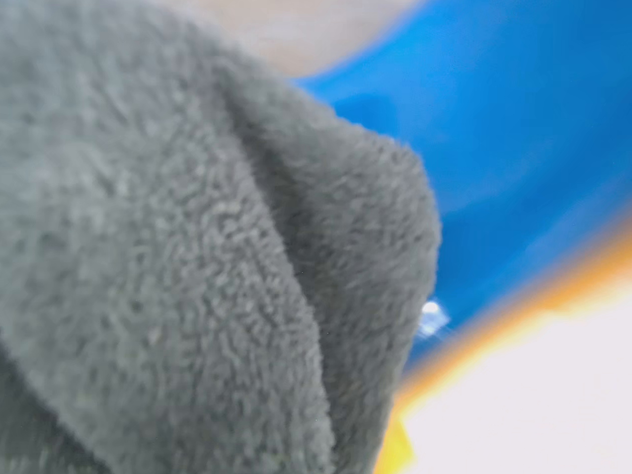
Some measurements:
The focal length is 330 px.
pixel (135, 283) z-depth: 59 millimeters.
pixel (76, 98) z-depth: 57 millimeters.
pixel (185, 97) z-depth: 63 millimeters.
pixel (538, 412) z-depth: 211 millimeters.
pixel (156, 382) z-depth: 61 millimeters.
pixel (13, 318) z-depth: 55 millimeters.
